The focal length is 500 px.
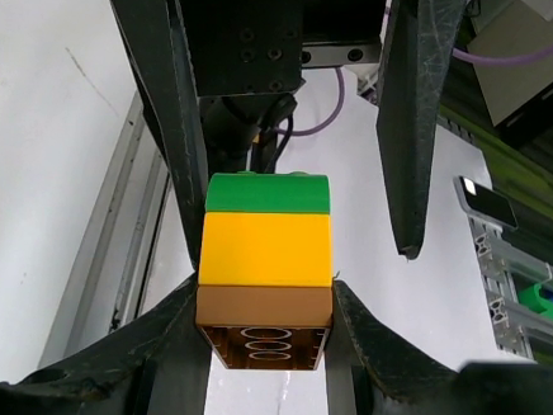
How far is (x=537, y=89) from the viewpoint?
3.29 metres

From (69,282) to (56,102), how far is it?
20.1 cm

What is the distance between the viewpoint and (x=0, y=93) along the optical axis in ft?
1.60

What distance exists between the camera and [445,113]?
316.8 cm

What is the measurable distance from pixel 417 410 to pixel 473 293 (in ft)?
2.48

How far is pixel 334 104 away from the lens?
0.80m

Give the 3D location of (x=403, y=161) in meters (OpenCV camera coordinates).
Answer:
(0.037, -0.013, 0.146)

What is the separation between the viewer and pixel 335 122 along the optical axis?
775mm

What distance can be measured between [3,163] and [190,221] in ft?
1.25

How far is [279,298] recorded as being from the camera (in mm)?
116

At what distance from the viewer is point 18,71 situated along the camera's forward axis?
0.51 metres

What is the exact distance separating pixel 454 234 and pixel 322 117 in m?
0.28

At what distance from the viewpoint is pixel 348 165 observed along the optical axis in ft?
2.40

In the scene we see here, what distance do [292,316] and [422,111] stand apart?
0.07 m

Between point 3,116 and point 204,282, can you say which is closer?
point 204,282

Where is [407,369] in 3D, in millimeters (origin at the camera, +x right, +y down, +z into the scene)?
(21, 26, 77)

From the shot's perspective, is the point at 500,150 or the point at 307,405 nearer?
the point at 307,405

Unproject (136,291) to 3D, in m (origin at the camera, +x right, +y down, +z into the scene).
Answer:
(-0.129, 0.077, 0.457)

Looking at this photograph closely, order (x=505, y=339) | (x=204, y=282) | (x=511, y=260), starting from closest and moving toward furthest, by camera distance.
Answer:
1. (x=204, y=282)
2. (x=505, y=339)
3. (x=511, y=260)

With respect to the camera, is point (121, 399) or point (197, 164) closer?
point (121, 399)

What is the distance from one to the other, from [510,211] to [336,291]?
0.91 meters

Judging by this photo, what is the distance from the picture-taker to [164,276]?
47.2 centimetres

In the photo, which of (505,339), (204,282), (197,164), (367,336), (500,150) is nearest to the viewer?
(367,336)
